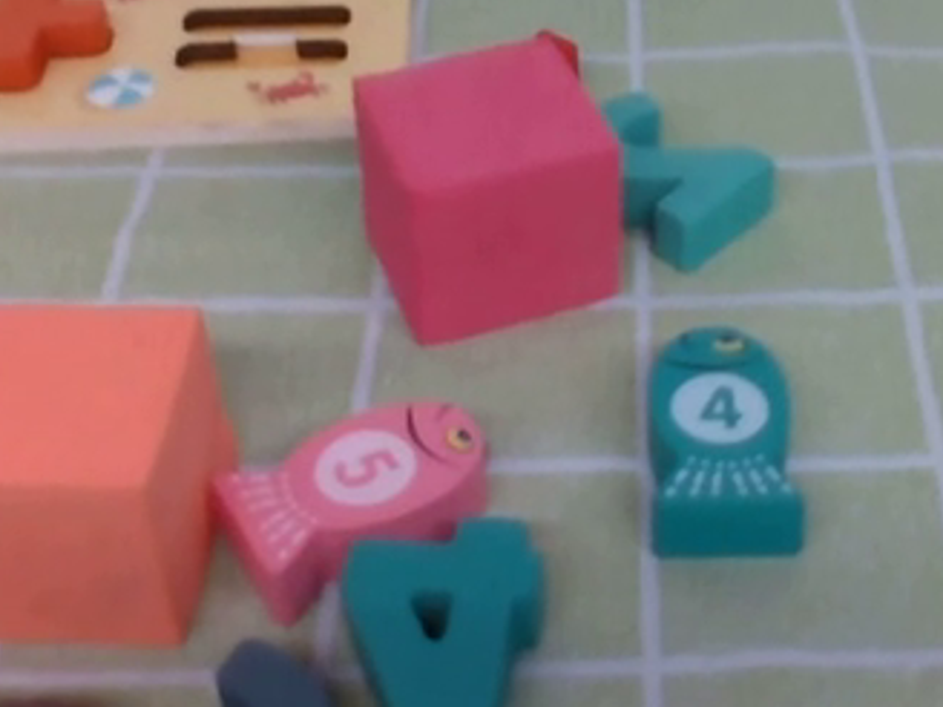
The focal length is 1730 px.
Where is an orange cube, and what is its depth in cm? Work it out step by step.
Position in the image: (53, 469)
Edge pixels: (52, 641), (65, 305)
Apparent span = √((65 − 52)² + (641 − 305)²) = 336 px
Actual span ≈ 4.9 cm
Depth = focal length × actual span ÷ apparent span = 1730 × 4.9 ÷ 336 = 25.2 cm
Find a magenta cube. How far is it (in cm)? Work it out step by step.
Position in the image: (490, 199)
Edge pixels: (461, 55), (527, 320)
Apparent span = √((527 − 461)² + (320 − 55)²) = 273 px
Actual span ≈ 4.9 cm
Depth = focal length × actual span ÷ apparent span = 1730 × 4.9 ÷ 273 = 31.1 cm
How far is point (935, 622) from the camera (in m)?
0.261
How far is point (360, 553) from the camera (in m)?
0.254
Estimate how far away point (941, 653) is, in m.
0.257
